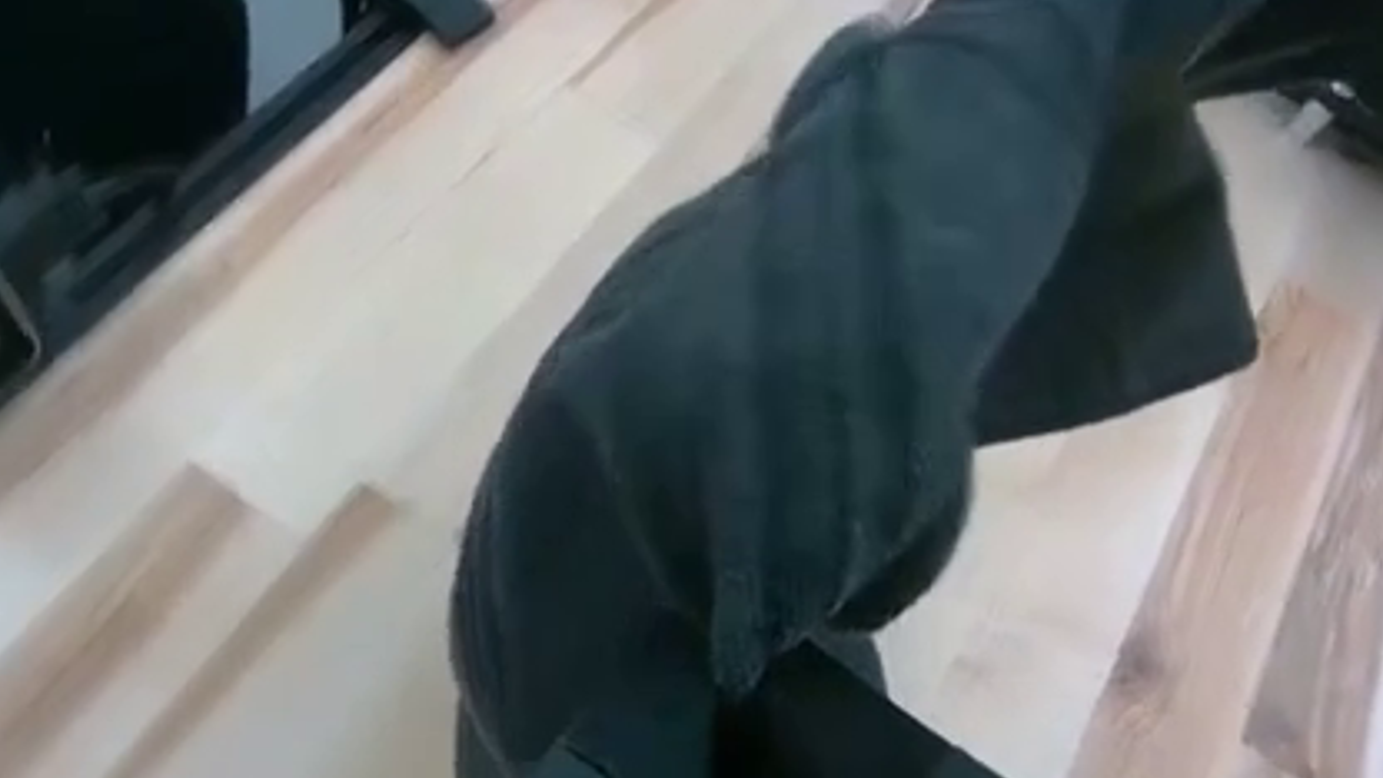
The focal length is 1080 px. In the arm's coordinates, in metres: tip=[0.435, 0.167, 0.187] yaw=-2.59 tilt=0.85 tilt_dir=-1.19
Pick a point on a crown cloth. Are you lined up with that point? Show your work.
Crown cloth: at (842, 427)
Spot straight below the gripper: (719, 644)
Offset right in the picture ≈ 0.006 m
Offset up in the picture ≈ 0.014 m
Picture right, in the arm's axes = (cos(yaw), sin(yaw)) = (cos(-2.59), sin(-2.59)) = (-0.852, -0.524)
Picture up, in the arm's axes = (-sin(yaw), cos(yaw)) = (0.524, -0.852)
Move = offset right * picture right + offset up * picture up = 0.006 * (-0.852, -0.524) + 0.014 * (0.524, -0.852) = (0.002, -0.015) m
New position = tip + move = (0.435, 0.167) + (0.002, -0.015) = (0.437, 0.152) m
Distance to move = sqrt(0.002^2 + (-0.015)^2) = 0.015 m
Lined up (within 0.02 m)? 0.015 < 0.02, so yes
